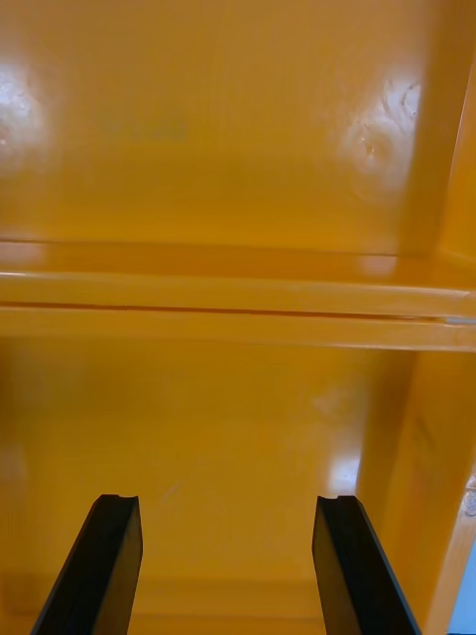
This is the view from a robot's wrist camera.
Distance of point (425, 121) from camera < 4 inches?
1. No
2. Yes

1.

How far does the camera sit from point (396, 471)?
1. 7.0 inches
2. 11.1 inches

2.

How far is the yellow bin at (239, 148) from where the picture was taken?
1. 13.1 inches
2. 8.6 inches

2.

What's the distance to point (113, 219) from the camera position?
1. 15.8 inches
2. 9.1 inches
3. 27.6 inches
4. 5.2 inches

2.

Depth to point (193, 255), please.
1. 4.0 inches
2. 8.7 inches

2.

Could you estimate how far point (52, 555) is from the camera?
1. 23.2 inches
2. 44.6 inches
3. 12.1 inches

3.

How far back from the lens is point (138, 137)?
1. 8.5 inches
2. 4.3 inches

1.

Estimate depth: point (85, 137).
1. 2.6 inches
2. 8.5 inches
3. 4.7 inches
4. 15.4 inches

2.

